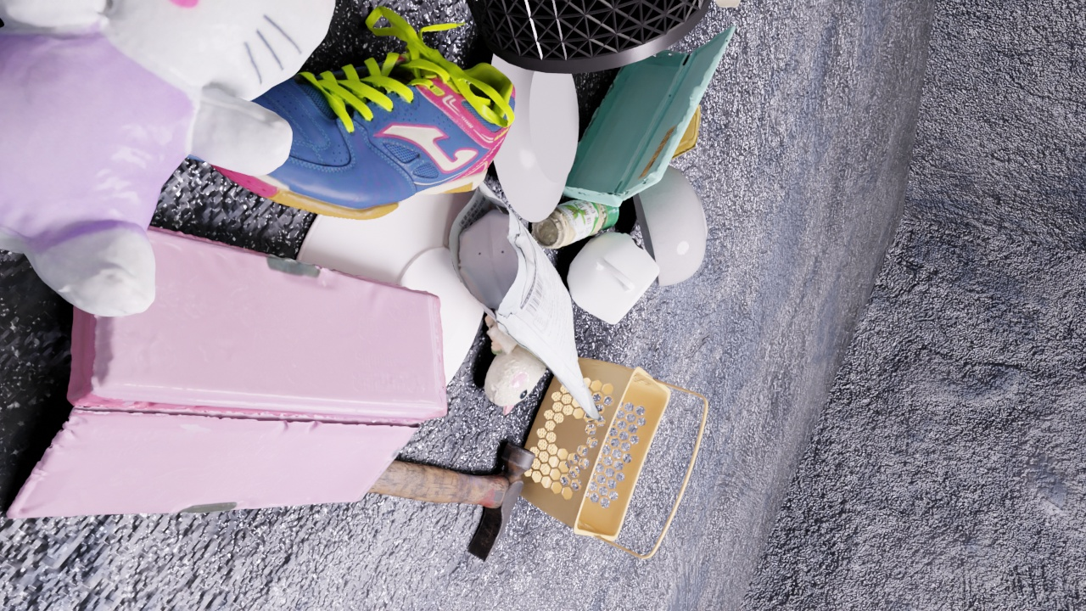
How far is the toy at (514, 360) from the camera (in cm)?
73.8
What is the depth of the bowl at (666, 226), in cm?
85.8
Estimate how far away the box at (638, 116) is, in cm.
74.3
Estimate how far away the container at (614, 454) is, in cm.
84.6
